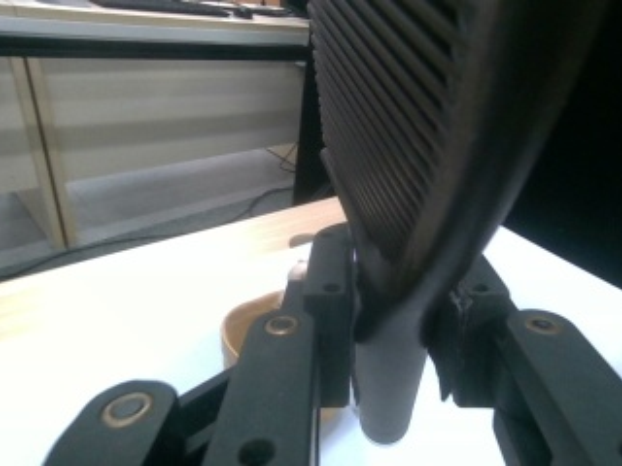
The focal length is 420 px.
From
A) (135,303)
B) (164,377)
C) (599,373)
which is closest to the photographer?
(599,373)

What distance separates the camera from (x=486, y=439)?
28.8 cm

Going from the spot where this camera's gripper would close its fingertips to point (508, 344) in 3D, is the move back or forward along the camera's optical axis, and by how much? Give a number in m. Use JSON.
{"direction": "back", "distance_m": 0.044}

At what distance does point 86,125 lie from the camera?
133.3 cm

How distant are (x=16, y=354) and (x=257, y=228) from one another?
0.894 feet

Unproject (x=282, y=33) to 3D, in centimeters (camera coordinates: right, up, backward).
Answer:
(-8.6, 62.7, -133.7)

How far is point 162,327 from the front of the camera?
0.35 metres

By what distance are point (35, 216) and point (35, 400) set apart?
1402 millimetres

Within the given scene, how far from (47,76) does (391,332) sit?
1416 millimetres

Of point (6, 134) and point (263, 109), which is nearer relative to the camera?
point (6, 134)

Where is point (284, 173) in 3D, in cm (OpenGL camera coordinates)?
(-12.5, 29.5, -212.0)

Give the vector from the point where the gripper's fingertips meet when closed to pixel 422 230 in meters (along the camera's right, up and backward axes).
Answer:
(-0.004, 0.008, 0.053)

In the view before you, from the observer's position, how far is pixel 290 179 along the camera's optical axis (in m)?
2.09

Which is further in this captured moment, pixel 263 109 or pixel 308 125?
pixel 263 109

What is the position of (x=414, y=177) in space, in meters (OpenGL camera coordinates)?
(0.015, 0.008, -0.059)

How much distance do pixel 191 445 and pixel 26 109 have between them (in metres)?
1.42

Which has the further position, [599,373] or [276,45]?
[276,45]

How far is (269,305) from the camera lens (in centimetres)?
27.9

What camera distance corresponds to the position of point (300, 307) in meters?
0.08

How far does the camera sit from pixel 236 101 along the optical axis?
1615 mm

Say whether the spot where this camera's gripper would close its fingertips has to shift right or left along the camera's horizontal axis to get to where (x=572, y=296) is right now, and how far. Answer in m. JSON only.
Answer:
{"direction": "right", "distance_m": 0.273}

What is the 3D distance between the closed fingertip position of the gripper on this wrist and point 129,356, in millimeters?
272

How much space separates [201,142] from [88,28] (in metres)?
0.65

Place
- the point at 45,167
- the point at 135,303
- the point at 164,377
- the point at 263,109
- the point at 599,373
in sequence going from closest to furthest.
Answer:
the point at 599,373, the point at 164,377, the point at 135,303, the point at 45,167, the point at 263,109

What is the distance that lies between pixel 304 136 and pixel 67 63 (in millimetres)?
699

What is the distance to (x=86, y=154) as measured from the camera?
137.4cm

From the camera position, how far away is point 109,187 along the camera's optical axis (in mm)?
1720
